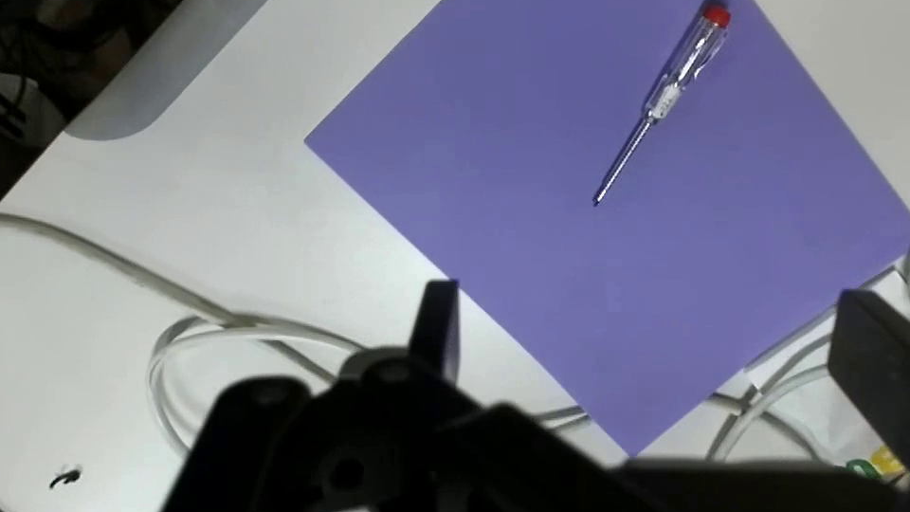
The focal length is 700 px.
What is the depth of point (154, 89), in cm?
43.0
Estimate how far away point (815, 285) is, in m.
0.482
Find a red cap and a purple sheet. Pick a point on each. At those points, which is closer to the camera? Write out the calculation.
Red cap: pixel (716, 13), depth ≈ 39.7 cm
Purple sheet: pixel (648, 286), depth ≈ 48.2 cm
Comparison: 39.7 < 48.2
Answer: red cap
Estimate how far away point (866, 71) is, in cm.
42.5
